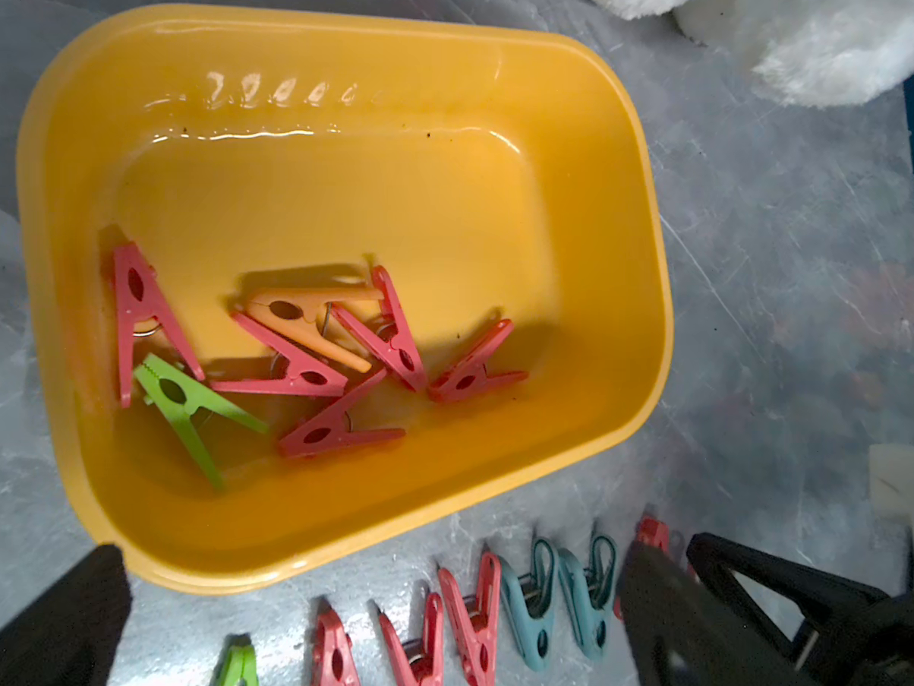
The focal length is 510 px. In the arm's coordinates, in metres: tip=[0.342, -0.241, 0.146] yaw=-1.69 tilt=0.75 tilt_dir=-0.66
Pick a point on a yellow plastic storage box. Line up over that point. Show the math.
Yellow plastic storage box: at (587, 295)
Spot straight below the gripper: (250, 461)
Error right in the picture ≈ 0.164 m
Error up in the picture ≈ 0.068 m
Picture right, in the arm's axes = (cos(yaw), sin(yaw)) = (cos(-1.69), sin(-1.69)) = (-0.119, -0.993)
Picture up, in the arm's axes = (-sin(yaw), cos(yaw)) = (0.993, -0.119)
Move = error right * picture right + error up * picture up = 0.164 * (-0.119, -0.993) + 0.068 * (0.993, -0.119) = (0.048, -0.171) m
Target = tip + move = (0.342, -0.241) + (0.048, -0.171) = (0.390, -0.412) m
Distance to move = sqrt(0.048^2 + (-0.171)^2) = 0.178 m
Lined up already (within 0.02 m)? 0.178 >= 0.02, so no
